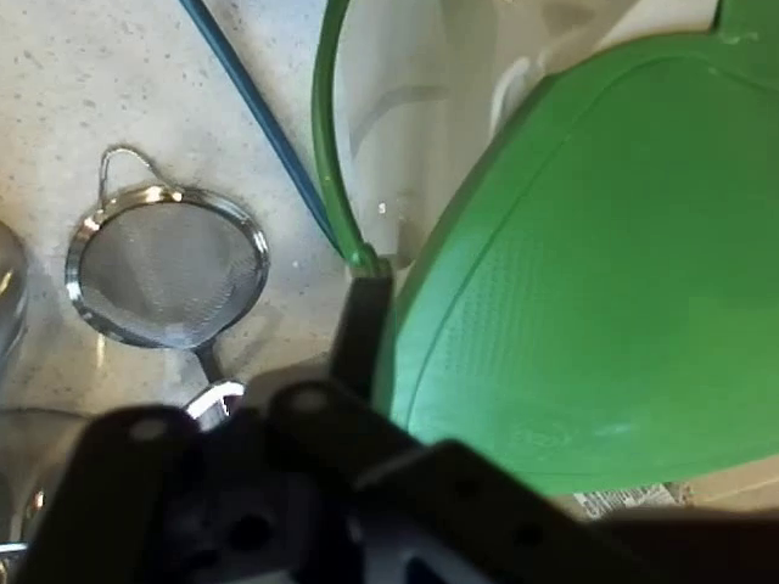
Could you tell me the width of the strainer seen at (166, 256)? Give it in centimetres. 9.5cm
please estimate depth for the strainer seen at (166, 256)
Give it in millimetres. 452mm
